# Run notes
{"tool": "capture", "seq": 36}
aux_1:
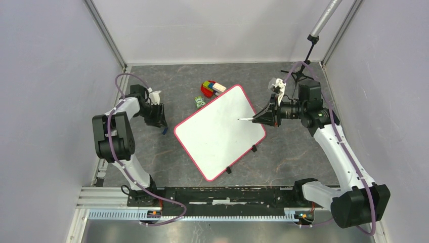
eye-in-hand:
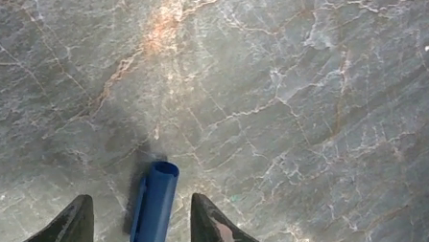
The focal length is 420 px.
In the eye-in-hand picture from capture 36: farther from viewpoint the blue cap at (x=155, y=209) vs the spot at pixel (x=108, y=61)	The blue cap at (x=155, y=209)
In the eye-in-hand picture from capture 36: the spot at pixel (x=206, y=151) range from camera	17 cm
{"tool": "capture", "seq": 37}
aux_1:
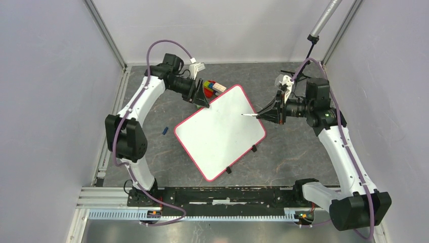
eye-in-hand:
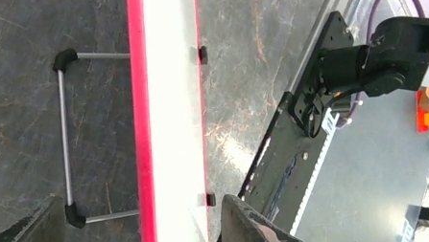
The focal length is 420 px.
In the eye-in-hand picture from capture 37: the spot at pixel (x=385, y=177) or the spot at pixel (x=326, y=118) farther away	The spot at pixel (x=385, y=177)
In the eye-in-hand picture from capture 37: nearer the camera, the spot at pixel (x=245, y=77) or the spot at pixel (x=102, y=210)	The spot at pixel (x=102, y=210)
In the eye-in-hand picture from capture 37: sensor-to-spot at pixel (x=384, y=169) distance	81 cm
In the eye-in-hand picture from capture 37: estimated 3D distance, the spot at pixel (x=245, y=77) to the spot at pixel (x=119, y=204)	24 cm
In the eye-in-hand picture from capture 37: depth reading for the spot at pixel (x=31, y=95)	33 cm
